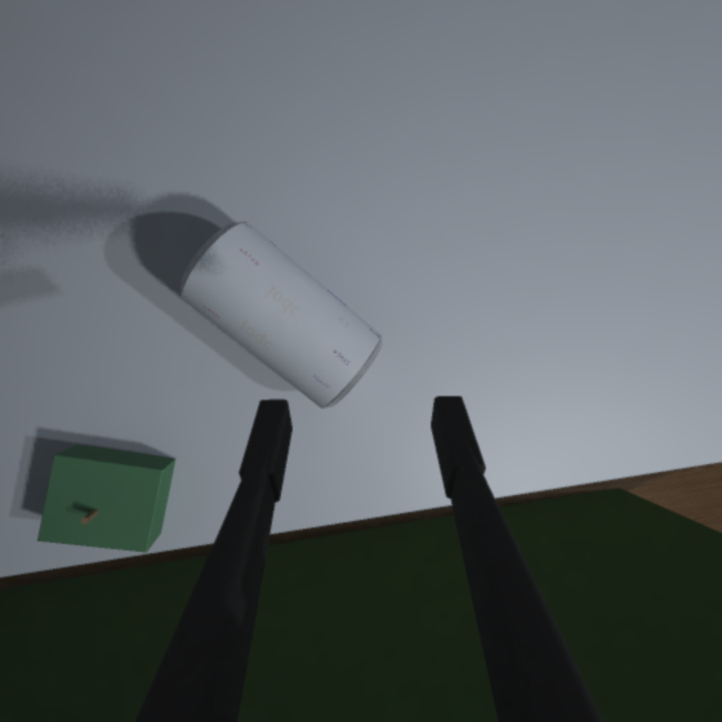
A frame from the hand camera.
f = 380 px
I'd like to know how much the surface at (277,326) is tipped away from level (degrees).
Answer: 15°
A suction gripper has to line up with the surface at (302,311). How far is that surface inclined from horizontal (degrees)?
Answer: 15°
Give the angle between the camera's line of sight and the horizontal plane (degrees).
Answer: 81°
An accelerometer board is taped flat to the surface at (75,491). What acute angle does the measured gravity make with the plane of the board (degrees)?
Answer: 90°
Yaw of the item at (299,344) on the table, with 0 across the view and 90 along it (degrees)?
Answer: 39°
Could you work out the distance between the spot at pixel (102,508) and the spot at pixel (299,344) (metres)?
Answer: 0.172 m
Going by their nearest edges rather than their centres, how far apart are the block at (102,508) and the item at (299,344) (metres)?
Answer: 0.098 m
